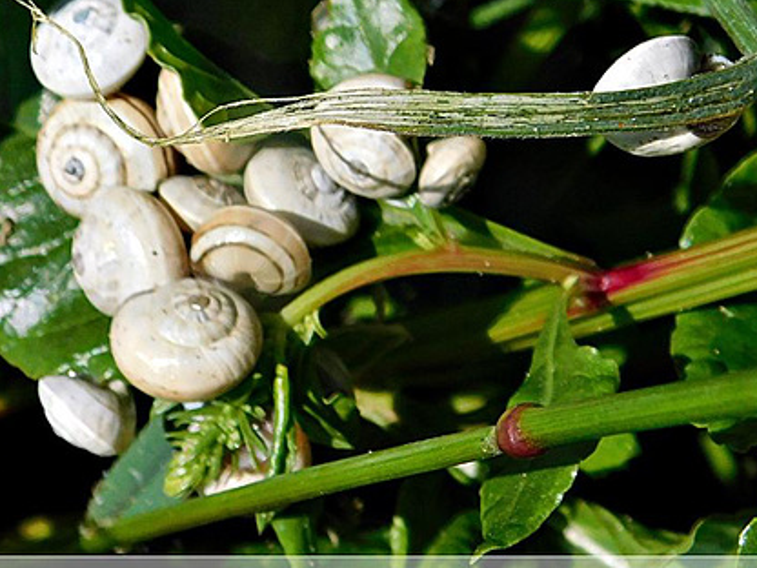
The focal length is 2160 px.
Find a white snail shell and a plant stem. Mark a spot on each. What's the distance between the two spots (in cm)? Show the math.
White snail shell: pixel (186, 339), depth ≈ 22.7 cm
Plant stem: pixel (483, 443), depth ≈ 21.6 cm
Gap in the image plane ≈ 3.2 cm
Depth gap = 22.7 − 21.6 = 1.1 cm
Distance = √(gap in the image plane² + depth gap²) = √(3.2² + 1.1²) = 3.4 cm
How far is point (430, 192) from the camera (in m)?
0.242
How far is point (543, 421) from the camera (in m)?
0.214
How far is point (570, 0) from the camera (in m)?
0.273
